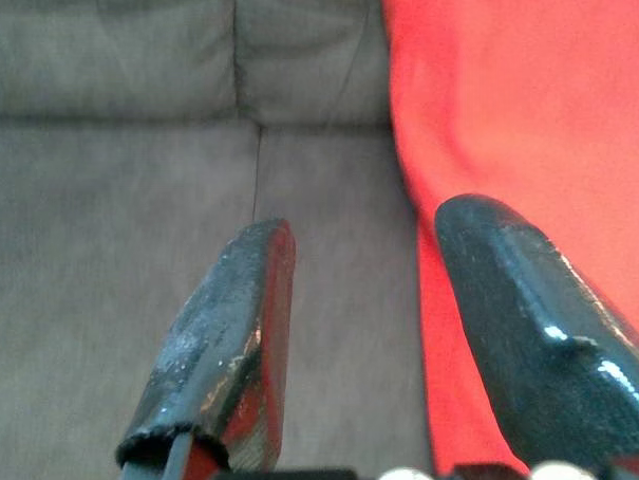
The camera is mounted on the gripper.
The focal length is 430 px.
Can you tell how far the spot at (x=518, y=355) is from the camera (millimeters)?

63 millimeters

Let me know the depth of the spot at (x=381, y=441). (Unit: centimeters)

30.2 centimeters

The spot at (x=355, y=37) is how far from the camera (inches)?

17.7 inches

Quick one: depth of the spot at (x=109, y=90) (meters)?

0.461 meters

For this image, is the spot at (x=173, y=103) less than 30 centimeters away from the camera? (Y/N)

N

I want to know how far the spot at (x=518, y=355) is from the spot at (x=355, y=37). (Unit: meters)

0.449 meters

